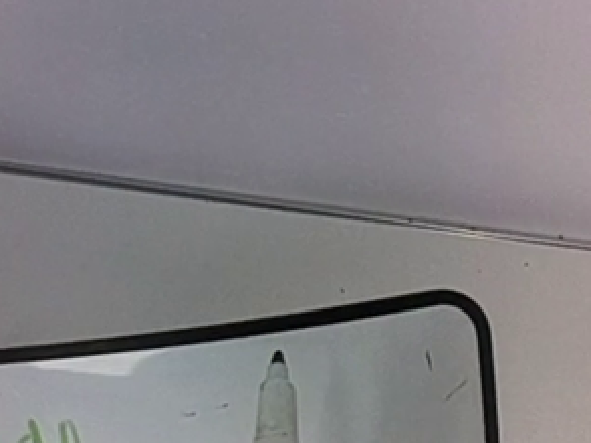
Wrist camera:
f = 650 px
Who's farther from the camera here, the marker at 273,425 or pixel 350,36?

As for the marker at 273,425 and pixel 350,36, the farther away is pixel 350,36.

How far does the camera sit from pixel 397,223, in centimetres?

The depth of pixel 397,223 is 64.1 centimetres.

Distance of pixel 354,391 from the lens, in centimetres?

Relative to the camera, pixel 354,391 sits at a depth of 23.7 centimetres.

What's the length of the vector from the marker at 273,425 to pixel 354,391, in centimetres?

Going straight from the marker at 273,425 to pixel 354,391 covers 12.5 centimetres.

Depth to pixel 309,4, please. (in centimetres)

The distance from the camera to pixel 309,4 is 55.4 centimetres.

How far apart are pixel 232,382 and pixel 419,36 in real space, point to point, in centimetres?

As the crow flies, pixel 232,382 to pixel 419,36 is 40.2 centimetres.

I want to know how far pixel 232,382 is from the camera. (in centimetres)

Pixel 232,382 appears at a camera distance of 23.3 centimetres.

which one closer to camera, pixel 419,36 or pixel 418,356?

From the camera's viewpoint, the closer of pixel 419,36 and pixel 418,356 is pixel 418,356.

